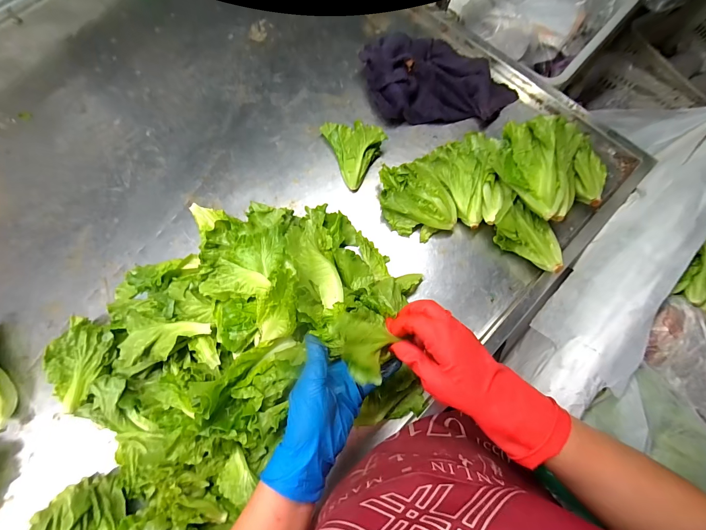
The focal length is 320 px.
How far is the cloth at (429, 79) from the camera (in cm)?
55.1
